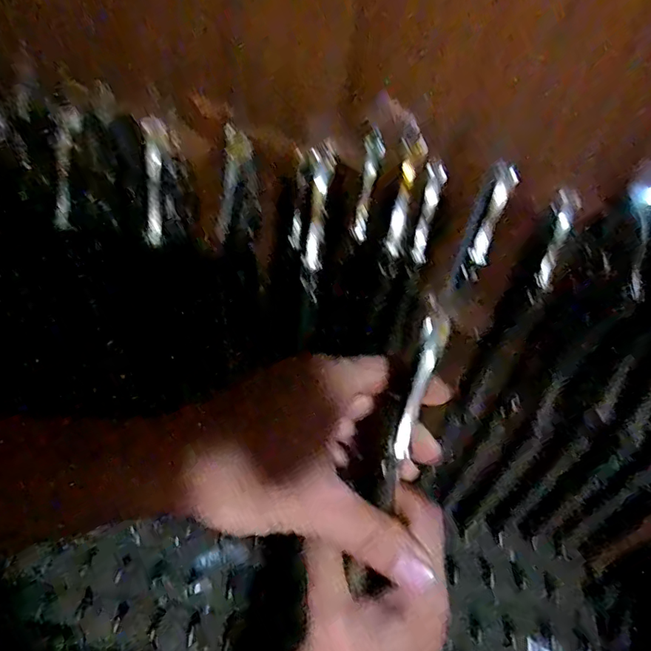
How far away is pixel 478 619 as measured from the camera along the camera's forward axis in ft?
2.094

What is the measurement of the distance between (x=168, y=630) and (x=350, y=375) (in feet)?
1.734

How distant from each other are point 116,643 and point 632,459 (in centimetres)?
61.9

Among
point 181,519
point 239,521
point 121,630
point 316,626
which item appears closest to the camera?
point 239,521

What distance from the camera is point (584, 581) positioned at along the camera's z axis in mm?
641

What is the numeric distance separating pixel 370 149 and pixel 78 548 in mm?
595

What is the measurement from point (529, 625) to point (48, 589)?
58.7 centimetres

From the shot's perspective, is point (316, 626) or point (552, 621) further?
point (552, 621)

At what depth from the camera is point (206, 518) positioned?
20.7 centimetres

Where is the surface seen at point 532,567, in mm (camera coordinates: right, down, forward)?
(269, 315, 656)

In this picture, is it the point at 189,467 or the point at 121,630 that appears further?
the point at 121,630

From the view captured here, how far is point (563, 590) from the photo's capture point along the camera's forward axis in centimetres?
64.1

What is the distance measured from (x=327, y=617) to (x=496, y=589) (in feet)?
1.628

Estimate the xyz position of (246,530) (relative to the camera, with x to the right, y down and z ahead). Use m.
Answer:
(-0.033, 0.086, 0.211)

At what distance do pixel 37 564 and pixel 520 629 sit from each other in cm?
59.6

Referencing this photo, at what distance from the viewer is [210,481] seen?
21.3 centimetres

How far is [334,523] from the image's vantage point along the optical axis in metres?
0.214

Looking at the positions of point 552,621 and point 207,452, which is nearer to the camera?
point 207,452

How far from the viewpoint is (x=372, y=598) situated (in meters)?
0.259

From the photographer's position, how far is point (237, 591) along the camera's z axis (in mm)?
632

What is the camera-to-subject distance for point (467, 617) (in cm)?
63.8

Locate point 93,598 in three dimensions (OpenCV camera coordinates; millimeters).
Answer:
(-279, 329, 608)

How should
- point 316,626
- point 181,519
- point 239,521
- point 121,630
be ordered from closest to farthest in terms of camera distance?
point 239,521
point 316,626
point 121,630
point 181,519
